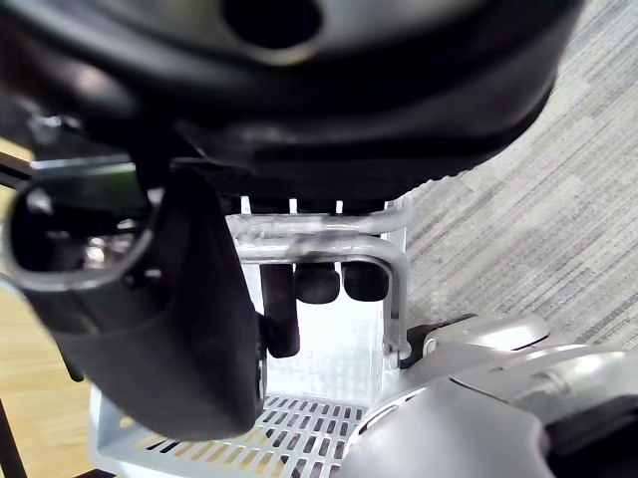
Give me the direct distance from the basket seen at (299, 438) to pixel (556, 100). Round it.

Around 75 centimetres.

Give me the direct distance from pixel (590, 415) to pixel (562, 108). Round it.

Around 72 centimetres.

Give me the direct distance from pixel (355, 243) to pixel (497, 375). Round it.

Around 8 centimetres.

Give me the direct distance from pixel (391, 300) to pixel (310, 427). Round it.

Around 27 centimetres.

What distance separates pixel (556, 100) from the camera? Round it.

Around 60 centimetres.

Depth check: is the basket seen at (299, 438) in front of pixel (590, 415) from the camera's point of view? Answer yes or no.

No.

